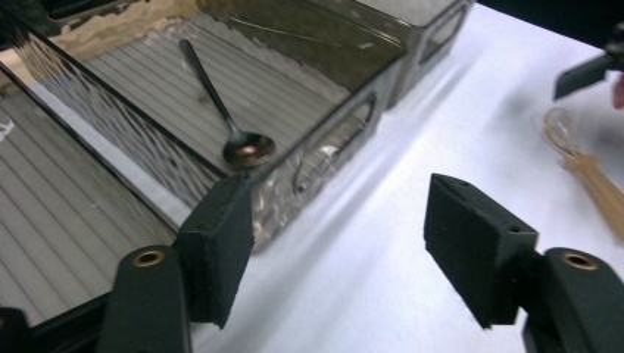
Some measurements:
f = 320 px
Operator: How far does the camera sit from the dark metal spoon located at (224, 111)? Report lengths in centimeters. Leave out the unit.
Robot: 26
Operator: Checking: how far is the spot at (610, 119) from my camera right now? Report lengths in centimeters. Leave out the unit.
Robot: 31
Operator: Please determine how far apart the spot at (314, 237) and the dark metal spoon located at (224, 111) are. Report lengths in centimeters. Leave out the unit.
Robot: 13
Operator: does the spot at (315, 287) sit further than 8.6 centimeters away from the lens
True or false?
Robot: true
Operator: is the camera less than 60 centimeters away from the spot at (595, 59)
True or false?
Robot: true
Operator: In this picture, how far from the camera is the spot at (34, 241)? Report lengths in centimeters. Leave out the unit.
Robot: 18
